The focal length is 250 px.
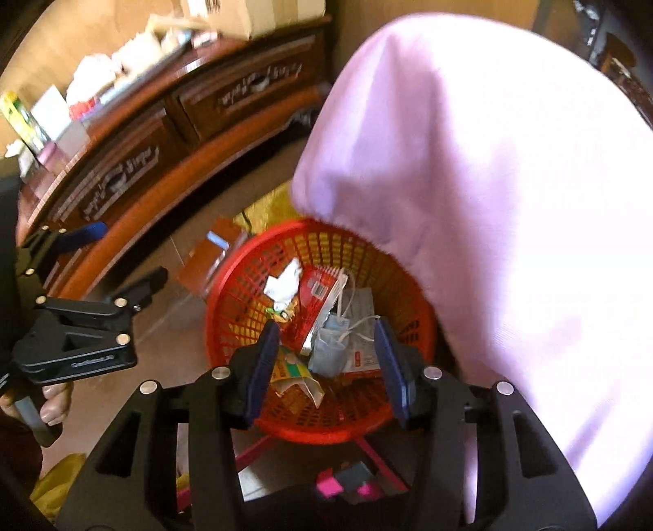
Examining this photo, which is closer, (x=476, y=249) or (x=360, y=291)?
(x=476, y=249)

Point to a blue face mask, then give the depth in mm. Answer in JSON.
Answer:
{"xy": [331, 347], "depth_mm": 262}

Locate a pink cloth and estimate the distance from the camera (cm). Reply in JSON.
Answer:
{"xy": [510, 204], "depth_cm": 7.7}

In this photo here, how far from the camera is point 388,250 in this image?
186mm

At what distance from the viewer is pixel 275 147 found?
753 millimetres

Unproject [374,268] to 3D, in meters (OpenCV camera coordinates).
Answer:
(0.054, 0.009, 0.285)

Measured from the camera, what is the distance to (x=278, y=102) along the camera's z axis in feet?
1.63

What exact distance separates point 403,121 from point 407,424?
0.482 feet

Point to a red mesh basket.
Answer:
(253, 262)

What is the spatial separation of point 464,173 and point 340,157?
0.361ft

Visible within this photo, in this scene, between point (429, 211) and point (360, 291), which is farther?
point (360, 291)

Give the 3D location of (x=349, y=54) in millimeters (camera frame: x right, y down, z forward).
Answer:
(55, -507, 462)

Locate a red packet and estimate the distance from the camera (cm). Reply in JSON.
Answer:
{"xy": [316, 294], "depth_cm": 27.7}

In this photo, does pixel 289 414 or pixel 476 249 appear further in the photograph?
pixel 289 414

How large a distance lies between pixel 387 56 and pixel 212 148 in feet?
1.54

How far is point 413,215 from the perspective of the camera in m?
0.15

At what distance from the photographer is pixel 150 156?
0.37 meters

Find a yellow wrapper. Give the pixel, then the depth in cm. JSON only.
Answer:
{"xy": [292, 374], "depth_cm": 25.1}

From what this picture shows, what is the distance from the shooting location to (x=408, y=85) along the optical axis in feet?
0.36

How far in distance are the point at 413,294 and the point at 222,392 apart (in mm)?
205

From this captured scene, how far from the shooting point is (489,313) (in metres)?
0.08

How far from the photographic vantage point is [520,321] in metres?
0.07
